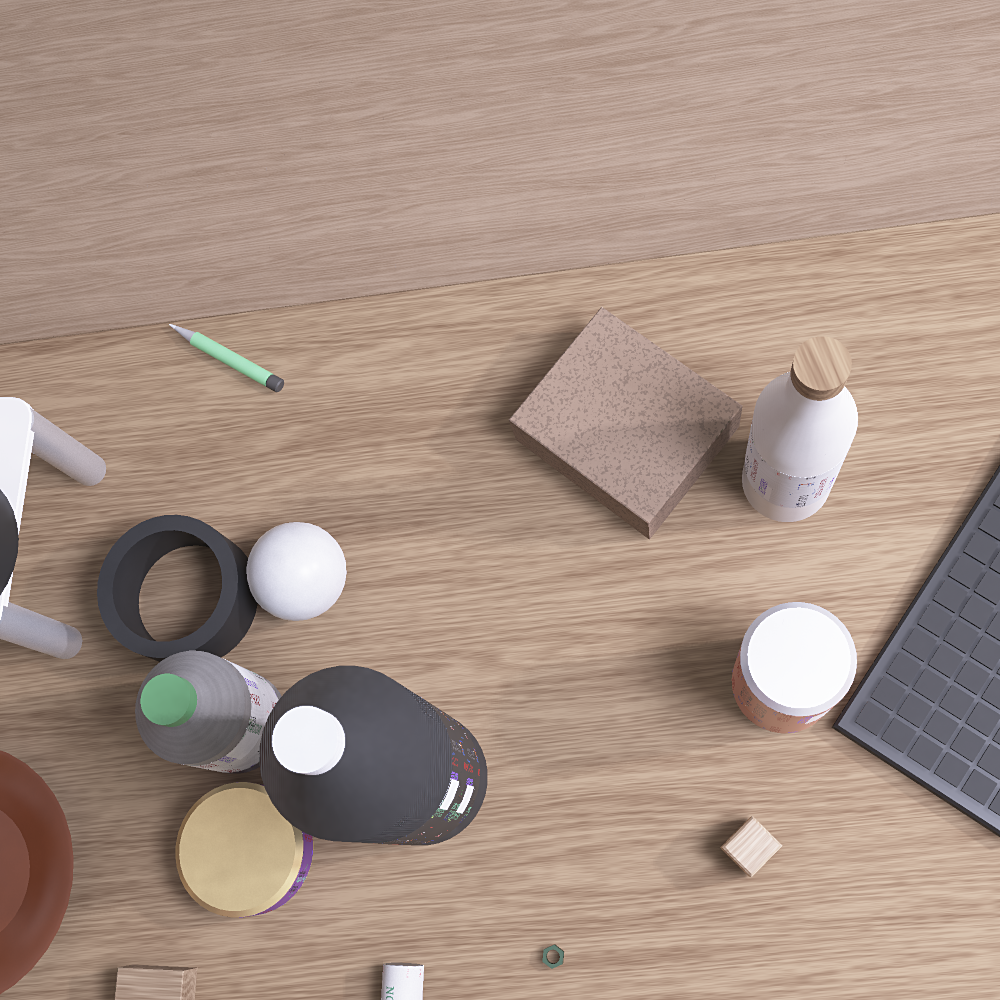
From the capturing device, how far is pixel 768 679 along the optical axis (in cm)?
79.4

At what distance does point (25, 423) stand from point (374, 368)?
24.6 cm

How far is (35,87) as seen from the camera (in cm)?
217.8

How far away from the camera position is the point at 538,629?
37.03 inches

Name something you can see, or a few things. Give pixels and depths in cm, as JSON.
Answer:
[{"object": "bottle", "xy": [369, 761], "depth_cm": 65.9}, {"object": "can", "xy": [241, 852], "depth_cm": 89.2}]

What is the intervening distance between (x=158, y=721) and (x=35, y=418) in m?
0.224

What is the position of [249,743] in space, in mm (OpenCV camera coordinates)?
(-159, 154, 879)

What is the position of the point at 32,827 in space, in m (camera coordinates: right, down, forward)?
(-0.316, 0.222, 0.939)

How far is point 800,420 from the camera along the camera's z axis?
0.772 meters

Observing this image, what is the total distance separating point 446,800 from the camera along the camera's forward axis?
0.777 meters

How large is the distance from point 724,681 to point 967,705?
0.502ft

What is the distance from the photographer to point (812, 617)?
2.625 feet

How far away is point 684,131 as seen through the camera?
202.8cm

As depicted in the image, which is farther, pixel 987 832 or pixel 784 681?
pixel 987 832

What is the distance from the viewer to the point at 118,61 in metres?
2.172

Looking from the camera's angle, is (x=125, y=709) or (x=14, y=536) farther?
(x=125, y=709)

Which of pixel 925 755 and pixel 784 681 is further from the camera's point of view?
pixel 925 755

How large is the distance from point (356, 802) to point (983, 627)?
447 mm
